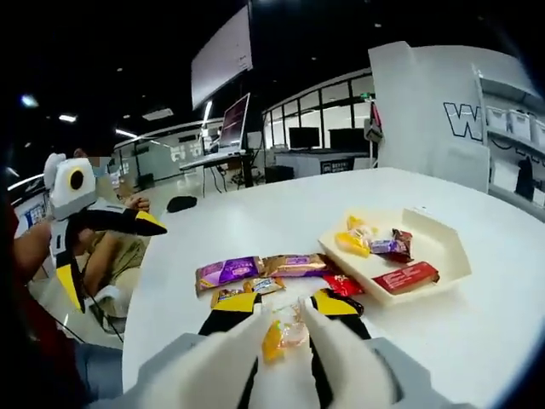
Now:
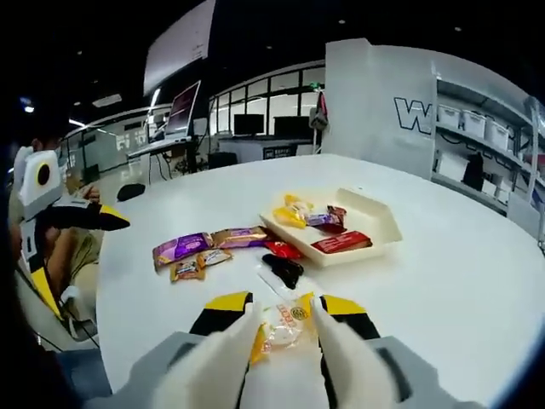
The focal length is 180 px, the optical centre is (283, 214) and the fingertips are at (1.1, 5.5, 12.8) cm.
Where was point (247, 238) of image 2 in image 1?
[303, 267]
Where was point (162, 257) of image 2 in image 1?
[204, 281]
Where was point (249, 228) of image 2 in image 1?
[307, 256]
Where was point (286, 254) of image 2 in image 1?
[347, 291]
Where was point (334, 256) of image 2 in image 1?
[401, 296]
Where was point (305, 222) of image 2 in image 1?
[368, 250]
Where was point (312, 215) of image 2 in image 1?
[376, 241]
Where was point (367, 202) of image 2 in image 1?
[435, 226]
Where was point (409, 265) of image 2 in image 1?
[478, 305]
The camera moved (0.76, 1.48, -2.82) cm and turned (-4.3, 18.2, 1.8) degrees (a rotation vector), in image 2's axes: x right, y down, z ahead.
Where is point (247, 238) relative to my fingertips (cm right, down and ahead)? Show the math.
In image 1: (303, 267)
Lens distortion: too large to triangulate
Depth ≈ 22.4 cm
Right of the camera = (x - centre x) * depth / focal length = (247 - 283) * 22.4 / 180 = -4.5 cm
Down from the camera = (y - centre y) * depth / focal length = (238 - 214) * 22.4 / 180 = 3.0 cm
Offset = (right, down, depth) - fingertips = (-4.5, 3.0, 22.4) - (1.1, 5.5, 12.8) = (-5.6, -2.5, 9.6) cm
Is that point where the fingertips would close? no
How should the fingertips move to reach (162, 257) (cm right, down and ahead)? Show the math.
In image 1: (204, 281)
Lens distortion: too large to triangulate
Depth ≈ 17.6 cm
Right of the camera ≈ -14.5 cm
Down from the camera ≈ 5.2 cm
Offset = (right, down, depth) - fingertips = (-14.5, 5.2, 17.6) - (1.1, 5.5, 12.8) = (-15.6, -0.3, 4.8) cm
Is that point where the fingertips would close? no
